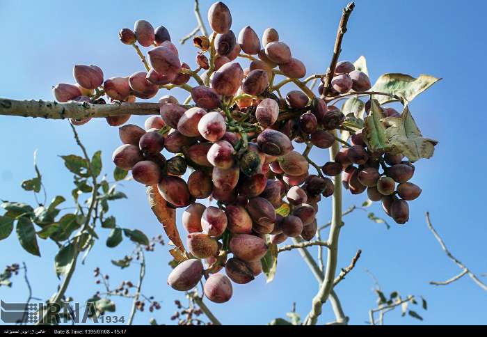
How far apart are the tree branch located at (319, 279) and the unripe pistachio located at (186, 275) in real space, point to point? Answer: The distance is about 35.4 cm.
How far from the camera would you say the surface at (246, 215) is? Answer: About 35.0 cm from the camera.
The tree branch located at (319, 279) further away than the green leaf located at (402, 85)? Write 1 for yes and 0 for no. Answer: 1
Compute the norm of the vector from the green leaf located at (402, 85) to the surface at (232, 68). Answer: approx 14.7 cm
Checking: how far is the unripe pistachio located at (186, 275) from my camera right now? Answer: Depth: 34.4 cm.
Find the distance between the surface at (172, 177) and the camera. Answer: Its depth is about 35.8 cm.
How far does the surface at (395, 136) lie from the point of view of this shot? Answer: The surface at (395, 136) sits about 39.8 cm away.
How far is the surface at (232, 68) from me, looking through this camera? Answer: Its depth is about 36.4 cm.
